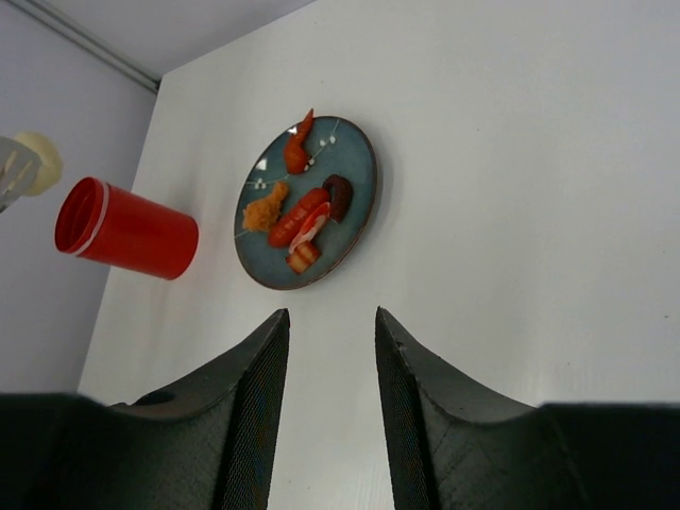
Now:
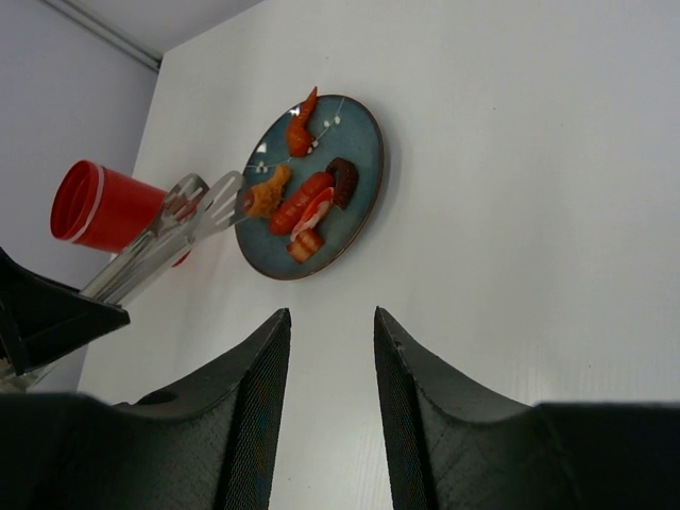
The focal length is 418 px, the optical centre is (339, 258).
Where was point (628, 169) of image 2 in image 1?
[598, 183]
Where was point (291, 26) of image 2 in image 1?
[287, 51]
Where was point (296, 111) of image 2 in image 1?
[294, 130]
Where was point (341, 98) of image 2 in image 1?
[336, 119]
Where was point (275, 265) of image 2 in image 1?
[274, 275]
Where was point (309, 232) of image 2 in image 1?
[307, 244]
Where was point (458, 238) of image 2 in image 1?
[447, 248]
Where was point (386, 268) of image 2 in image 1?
[380, 277]
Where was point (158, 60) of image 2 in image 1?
[157, 81]
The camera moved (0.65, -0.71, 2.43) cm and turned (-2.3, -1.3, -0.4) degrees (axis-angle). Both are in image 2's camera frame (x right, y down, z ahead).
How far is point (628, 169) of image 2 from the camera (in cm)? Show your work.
Same point in image 1: (598, 183)
Lens distortion: small
With the camera's turn undone = (598, 183) rotated by (2.3, 1.3, 0.4) degrees = (614, 166)
Shift in x = 614 - 628 = -14 px
Pixels from centre = 614 - 339 = 275 px
Depth = (focal length * move right - pixels from centre * move ahead) / shift = (418 * 0.65 - 275 * 2.43) / (-14) = (271.7 - 668.25) / (-14) = -396.55 / (-14) = 28.3 cm
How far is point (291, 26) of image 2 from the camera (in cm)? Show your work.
Same point in image 1: (287, 51)
Lens distortion: small
With the camera's turn undone = (287, 51) rotated by (2.3, 1.3, 0.4) degrees = (297, 30)
Shift in x = 297 - 291 = 6 px, too small to triangulate
Depth ~ 58.1 cm
